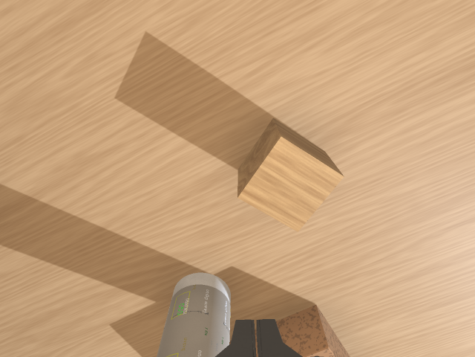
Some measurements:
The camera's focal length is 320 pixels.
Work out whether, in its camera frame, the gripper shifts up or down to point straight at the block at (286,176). Up.
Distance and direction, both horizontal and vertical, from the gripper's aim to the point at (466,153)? Right 6.5 inches, up 1.3 inches.
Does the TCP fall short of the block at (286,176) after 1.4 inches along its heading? Yes.
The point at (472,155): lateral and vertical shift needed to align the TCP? Right 6.6 inches, up 1.2 inches.
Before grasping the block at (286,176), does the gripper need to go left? No.
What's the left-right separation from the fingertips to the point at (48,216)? Left 6.4 inches.
